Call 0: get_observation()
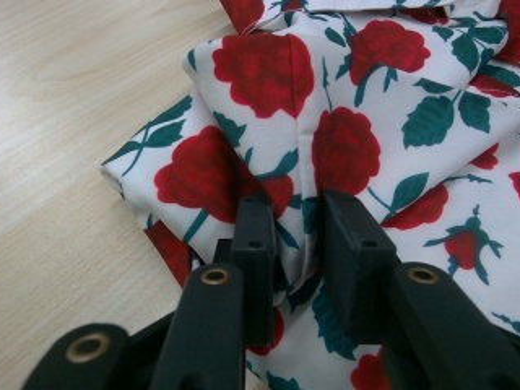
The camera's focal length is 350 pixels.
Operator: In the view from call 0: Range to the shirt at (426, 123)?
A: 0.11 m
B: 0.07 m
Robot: A
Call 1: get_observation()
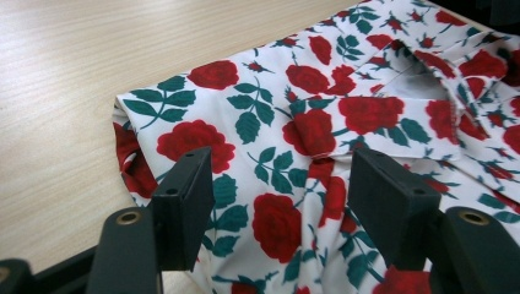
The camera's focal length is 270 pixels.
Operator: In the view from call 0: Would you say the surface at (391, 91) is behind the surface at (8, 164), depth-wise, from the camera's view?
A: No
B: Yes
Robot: A
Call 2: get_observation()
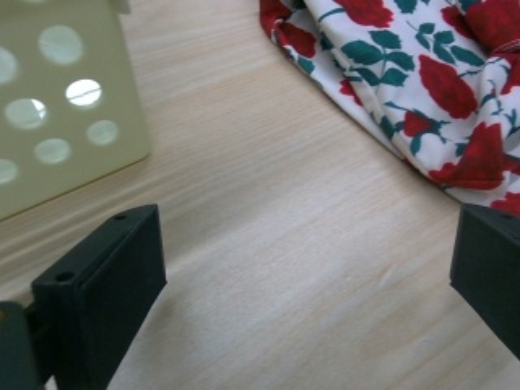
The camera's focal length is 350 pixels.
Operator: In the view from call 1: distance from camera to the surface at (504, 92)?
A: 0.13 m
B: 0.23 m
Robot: B
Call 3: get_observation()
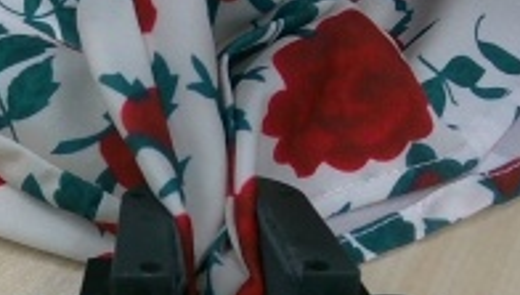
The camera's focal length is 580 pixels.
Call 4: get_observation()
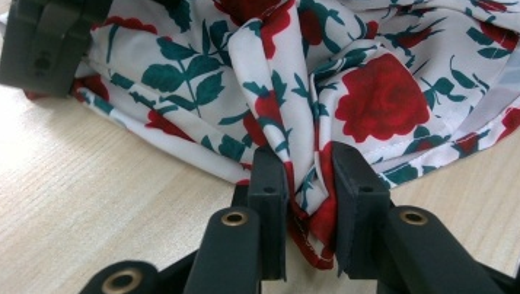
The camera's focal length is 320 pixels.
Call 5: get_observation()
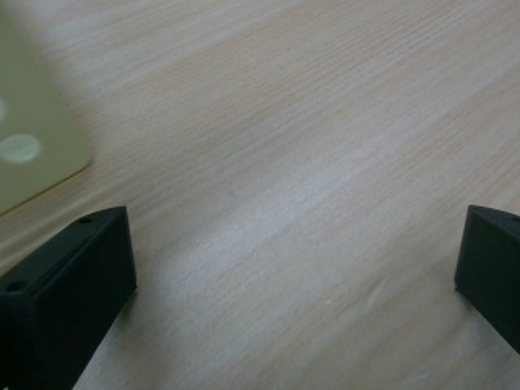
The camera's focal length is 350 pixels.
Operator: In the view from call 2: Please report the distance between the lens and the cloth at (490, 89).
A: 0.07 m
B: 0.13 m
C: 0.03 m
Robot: B
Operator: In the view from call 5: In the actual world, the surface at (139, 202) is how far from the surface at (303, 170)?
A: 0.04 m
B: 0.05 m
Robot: B
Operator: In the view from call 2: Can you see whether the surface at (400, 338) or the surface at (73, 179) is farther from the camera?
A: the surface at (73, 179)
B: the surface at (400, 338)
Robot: A
